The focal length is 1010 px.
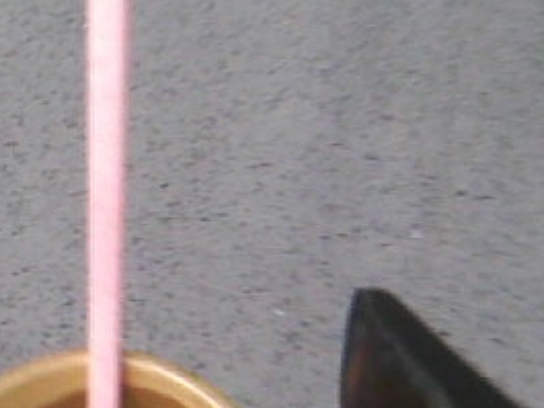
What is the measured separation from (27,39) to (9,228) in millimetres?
101

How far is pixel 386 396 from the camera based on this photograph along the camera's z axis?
10.0cm

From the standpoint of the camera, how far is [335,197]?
1.347 feet

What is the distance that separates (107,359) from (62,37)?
0.260m

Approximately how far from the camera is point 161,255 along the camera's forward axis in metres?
0.387

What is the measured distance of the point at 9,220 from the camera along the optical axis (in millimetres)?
387

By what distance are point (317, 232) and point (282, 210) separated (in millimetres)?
16

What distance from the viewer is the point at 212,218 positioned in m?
0.398

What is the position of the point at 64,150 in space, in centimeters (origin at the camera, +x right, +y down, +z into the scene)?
(-8.5, -2.1, 40.8)

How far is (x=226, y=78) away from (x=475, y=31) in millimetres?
118

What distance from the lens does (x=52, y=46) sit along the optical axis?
1.446 feet

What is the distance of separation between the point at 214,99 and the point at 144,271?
9.0 centimetres

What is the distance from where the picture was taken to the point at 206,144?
1.374ft

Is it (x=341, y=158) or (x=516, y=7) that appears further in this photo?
(x=516, y=7)

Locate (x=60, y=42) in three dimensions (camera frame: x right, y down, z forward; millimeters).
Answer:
(-94, -72, 443)

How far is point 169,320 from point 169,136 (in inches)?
3.36

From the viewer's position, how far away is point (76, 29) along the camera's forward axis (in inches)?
17.60

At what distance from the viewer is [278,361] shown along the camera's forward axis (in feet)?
1.208

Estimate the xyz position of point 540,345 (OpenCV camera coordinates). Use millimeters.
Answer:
(94, 49, 384)
